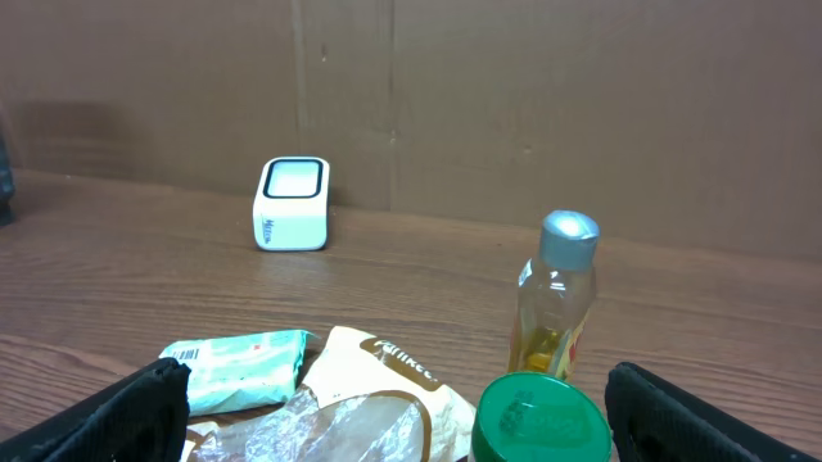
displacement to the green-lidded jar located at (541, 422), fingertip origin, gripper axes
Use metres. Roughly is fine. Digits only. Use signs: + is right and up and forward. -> (+0.07, -0.10, +0.08)
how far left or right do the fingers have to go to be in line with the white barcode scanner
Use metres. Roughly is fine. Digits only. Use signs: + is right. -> -0.15
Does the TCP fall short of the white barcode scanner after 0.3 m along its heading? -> Yep
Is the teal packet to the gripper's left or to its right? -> left
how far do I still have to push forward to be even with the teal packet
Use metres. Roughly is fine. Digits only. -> 0.17
